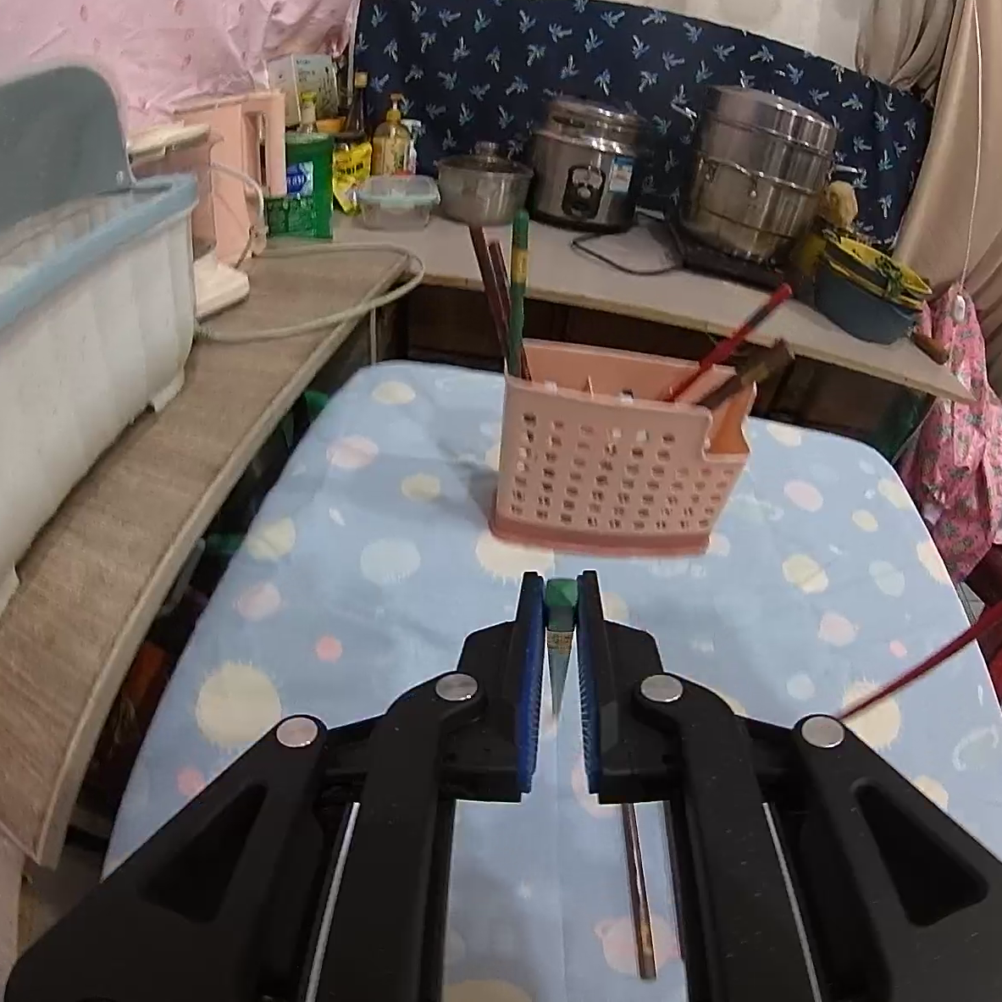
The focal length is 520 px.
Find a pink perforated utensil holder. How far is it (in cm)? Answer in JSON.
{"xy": [610, 469], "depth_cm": 36.3}
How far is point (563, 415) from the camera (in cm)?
33.5
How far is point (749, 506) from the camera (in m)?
0.483
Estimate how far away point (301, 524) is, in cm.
38.2
